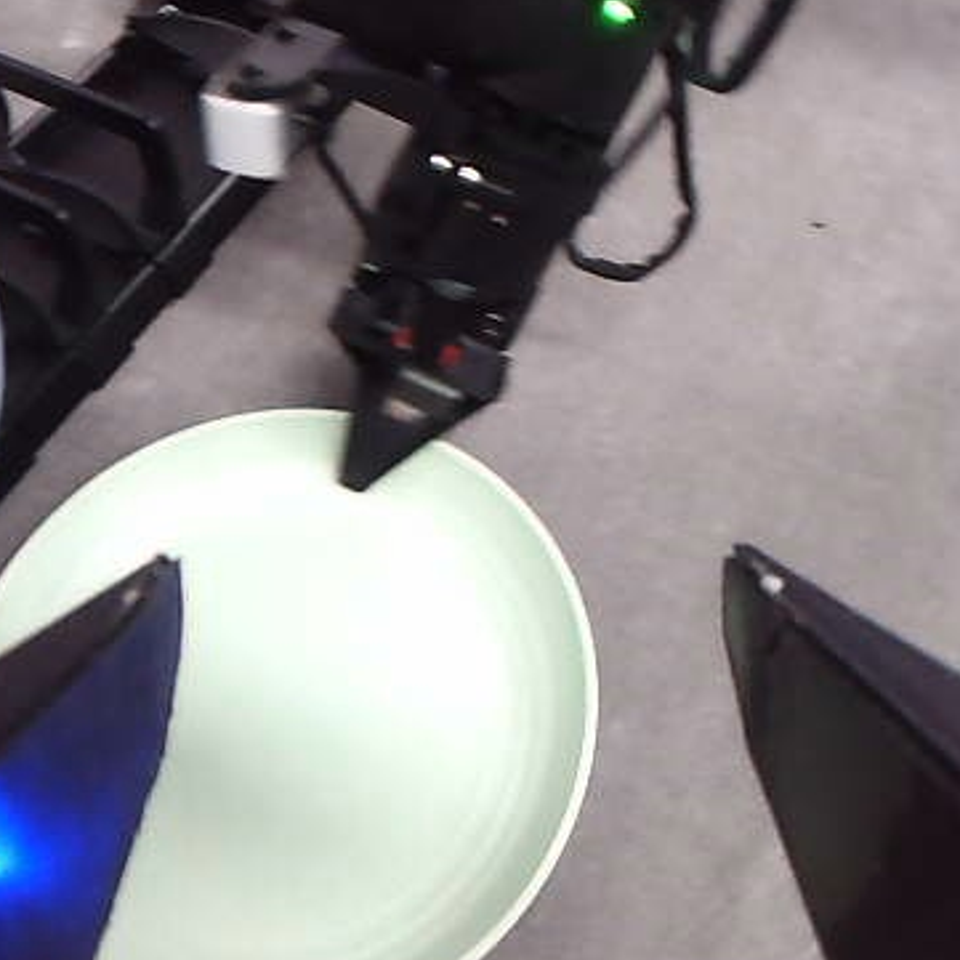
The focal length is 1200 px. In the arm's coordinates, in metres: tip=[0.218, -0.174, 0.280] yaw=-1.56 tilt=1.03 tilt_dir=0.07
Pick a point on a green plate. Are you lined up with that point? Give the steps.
Green plate: at (304, 692)
Where the gripper would land if lowered straight down: below the picture
Offset right in the picture: about -0.078 m
Offset up in the picture: about 0.100 m
Picture right, in the arm's axes = (cos(yaw), sin(yaw)) = (cos(-1.56), sin(-1.56)) = (0.011, -1.000)
Picture up, in the arm's axes = (-sin(yaw), cos(yaw)) = (1.000, 0.011)
Move = offset right * picture right + offset up * picture up = -0.078 * (0.011, -1.000) + 0.100 * (1.000, 0.011) = (0.099, 0.079) m
Target = tip + move = (0.218, -0.174) + (0.099, 0.079) = (0.317, -0.095) m
Length of the move = sqrt(0.099^2 + 0.079^2) = 0.127 m
Lined up (within 0.02 m)? 0.127 >= 0.02, so no
